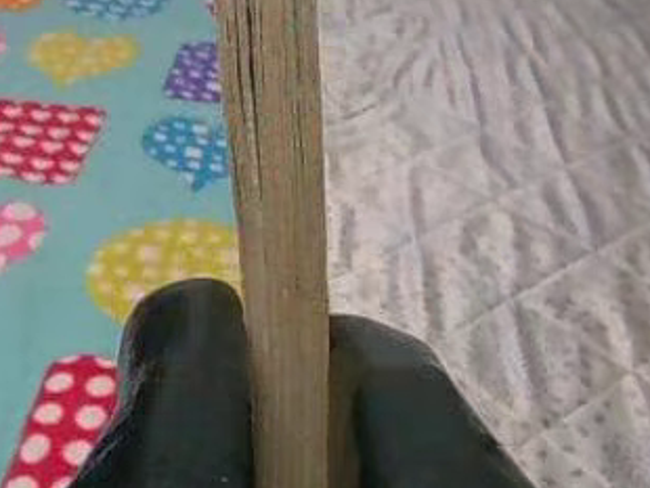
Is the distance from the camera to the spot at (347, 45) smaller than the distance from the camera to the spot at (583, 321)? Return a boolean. False
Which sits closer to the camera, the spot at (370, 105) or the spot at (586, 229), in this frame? The spot at (586, 229)
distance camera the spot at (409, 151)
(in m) About 0.83 metres
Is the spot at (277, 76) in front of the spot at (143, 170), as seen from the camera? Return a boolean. True
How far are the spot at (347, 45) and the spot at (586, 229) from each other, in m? About 0.40 metres
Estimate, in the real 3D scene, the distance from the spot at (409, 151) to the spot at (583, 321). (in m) About 0.26 metres
